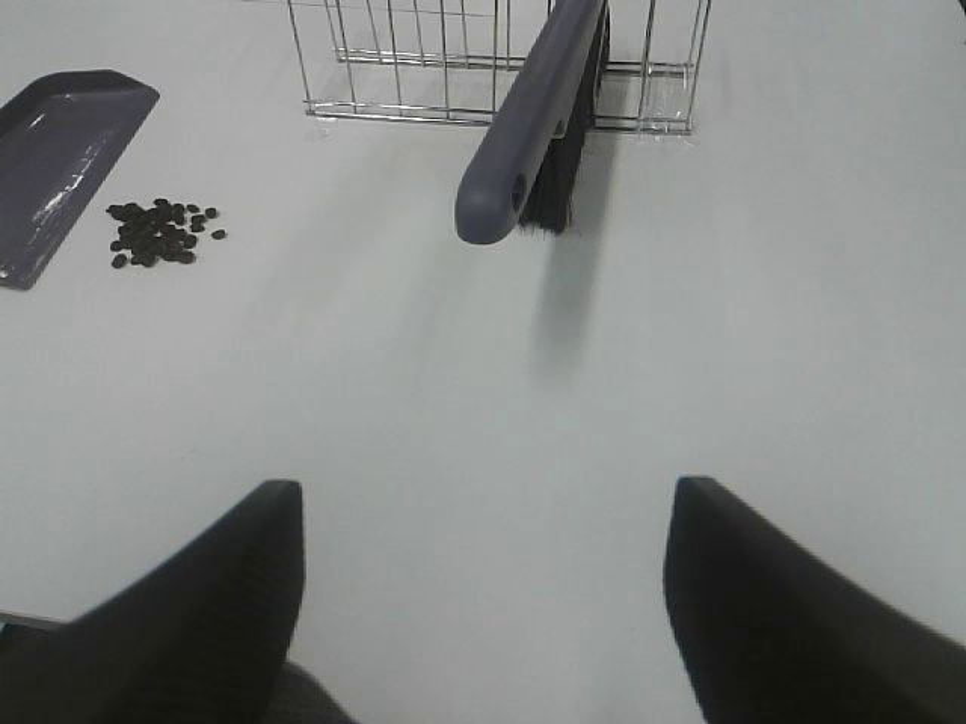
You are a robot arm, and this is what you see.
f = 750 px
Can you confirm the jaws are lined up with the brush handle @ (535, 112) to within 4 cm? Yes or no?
no

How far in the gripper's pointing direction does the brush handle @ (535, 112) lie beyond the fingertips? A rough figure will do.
0.28 m

